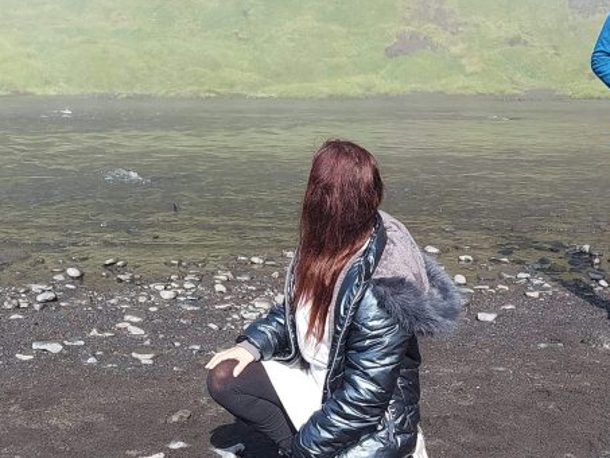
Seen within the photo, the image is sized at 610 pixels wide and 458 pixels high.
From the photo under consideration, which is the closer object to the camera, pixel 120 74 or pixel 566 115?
pixel 566 115

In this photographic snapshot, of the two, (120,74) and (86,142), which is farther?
(120,74)

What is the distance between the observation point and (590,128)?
144 ft

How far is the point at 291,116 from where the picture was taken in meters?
49.9

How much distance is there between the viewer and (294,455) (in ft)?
19.5

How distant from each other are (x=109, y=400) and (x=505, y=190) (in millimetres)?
16683

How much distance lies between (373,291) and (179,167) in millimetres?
21923

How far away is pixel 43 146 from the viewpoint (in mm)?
33362

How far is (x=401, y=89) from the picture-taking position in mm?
73946

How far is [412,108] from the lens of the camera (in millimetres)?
56905

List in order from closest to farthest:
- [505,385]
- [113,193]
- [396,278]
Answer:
1. [396,278]
2. [505,385]
3. [113,193]

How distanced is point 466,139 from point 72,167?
16373 millimetres

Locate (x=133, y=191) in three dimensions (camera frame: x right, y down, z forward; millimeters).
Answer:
(-3943, -851, 22257)

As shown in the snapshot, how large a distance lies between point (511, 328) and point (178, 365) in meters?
3.78

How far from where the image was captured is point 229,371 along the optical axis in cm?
625

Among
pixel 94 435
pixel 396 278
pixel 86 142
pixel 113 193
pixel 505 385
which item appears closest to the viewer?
pixel 396 278

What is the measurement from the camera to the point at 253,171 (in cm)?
2633

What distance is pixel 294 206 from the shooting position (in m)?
20.6

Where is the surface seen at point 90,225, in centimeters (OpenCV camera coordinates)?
(-399, -6, 1795)

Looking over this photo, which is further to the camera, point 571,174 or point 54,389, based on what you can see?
point 571,174

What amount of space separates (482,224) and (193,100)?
152 ft

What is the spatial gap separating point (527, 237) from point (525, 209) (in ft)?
11.6

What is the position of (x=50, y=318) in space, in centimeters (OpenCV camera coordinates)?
(-288, 102, 1092)
